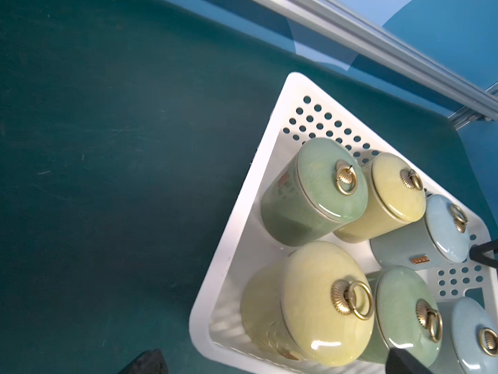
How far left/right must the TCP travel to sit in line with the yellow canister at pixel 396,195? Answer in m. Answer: 0.114 m right.
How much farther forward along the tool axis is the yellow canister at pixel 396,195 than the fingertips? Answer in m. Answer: About 0.146 m.
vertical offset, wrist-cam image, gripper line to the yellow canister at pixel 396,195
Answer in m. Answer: 0.008 m up.
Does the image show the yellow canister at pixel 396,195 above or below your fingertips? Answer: Above.
